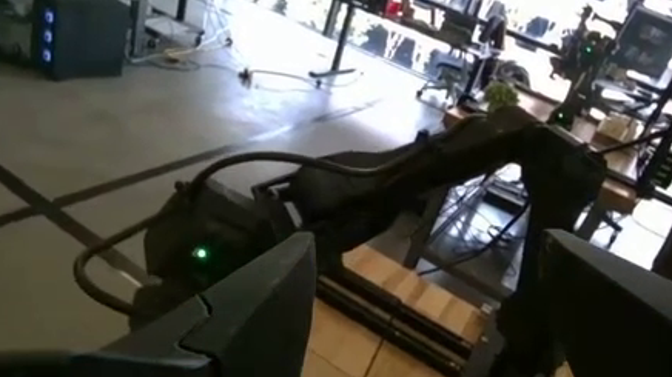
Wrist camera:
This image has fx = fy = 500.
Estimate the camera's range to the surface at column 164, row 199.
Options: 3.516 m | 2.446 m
2.446 m
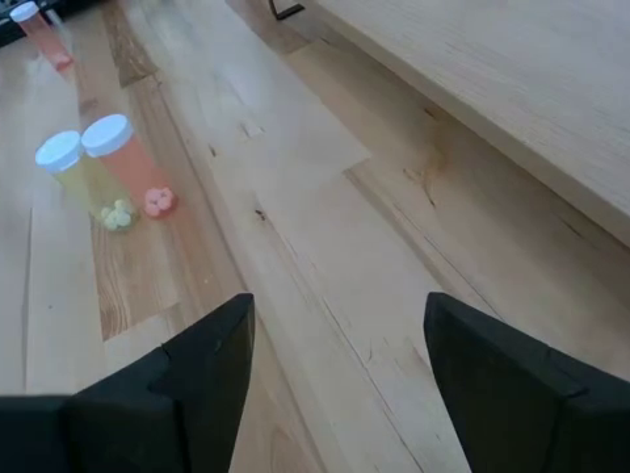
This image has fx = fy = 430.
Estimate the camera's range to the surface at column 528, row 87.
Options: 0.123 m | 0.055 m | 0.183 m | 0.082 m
0.183 m
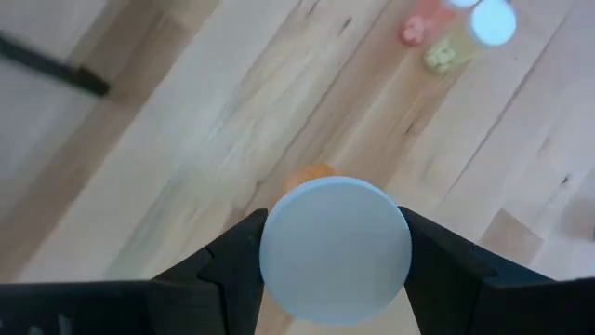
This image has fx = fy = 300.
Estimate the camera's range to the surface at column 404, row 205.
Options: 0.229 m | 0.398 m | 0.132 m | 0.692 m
0.229 m
